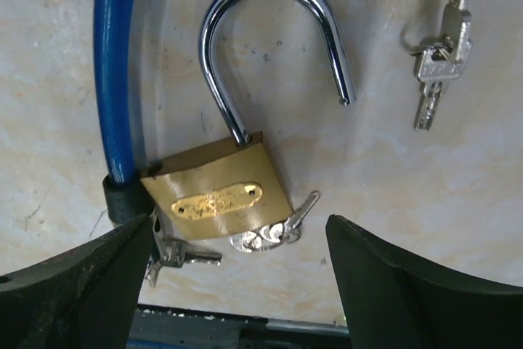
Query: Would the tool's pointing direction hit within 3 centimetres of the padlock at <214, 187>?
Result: yes
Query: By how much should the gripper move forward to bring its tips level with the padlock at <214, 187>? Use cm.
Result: The padlock at <214, 187>: 1.4 centimetres.
